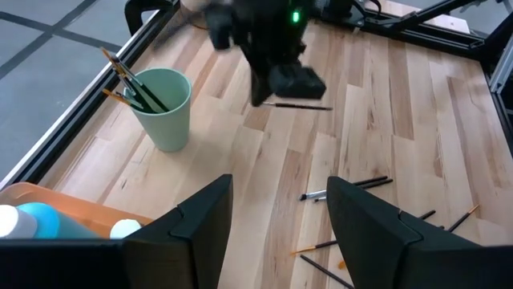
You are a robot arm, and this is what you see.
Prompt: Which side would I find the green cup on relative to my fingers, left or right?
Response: Left!

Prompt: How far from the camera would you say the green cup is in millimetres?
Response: Its depth is about 333 mm.

